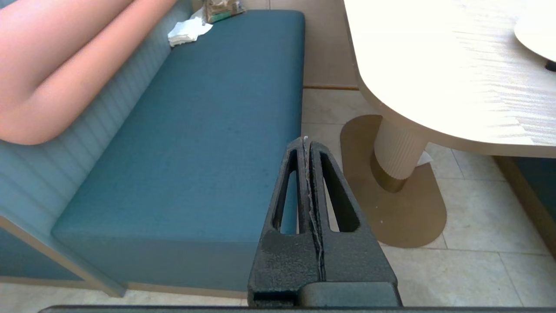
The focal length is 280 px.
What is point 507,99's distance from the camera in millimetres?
399

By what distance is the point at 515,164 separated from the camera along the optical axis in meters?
1.303

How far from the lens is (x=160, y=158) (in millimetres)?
712

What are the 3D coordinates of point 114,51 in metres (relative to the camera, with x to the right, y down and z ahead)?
(-0.400, -0.264, 0.687)

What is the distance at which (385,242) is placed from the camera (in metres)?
1.106

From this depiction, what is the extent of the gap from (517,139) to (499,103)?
0.257 feet

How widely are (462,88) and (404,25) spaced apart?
0.217m

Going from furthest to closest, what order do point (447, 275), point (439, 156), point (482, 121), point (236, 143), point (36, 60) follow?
point (439, 156) > point (447, 275) > point (236, 143) > point (36, 60) > point (482, 121)

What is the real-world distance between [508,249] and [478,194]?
0.262 m

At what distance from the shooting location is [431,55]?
18.96 inches

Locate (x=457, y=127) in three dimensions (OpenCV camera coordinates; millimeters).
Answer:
(220, -40, 353)

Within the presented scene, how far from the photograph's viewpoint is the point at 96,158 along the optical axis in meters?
0.717

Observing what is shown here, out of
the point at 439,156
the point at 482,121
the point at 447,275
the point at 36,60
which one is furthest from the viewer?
the point at 439,156

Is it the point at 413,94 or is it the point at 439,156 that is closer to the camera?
the point at 413,94

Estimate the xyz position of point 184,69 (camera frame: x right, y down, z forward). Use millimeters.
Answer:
(-338, -321, 1013)

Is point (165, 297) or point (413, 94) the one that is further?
point (165, 297)

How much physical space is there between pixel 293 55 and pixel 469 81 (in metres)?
0.754

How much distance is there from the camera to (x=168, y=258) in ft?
2.114

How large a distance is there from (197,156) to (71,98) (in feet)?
0.924

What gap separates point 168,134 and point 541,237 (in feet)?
4.771

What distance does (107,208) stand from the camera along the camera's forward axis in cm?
61.2

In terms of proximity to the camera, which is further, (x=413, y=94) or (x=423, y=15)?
(x=423, y=15)

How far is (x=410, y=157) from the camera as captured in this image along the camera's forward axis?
1.082 m
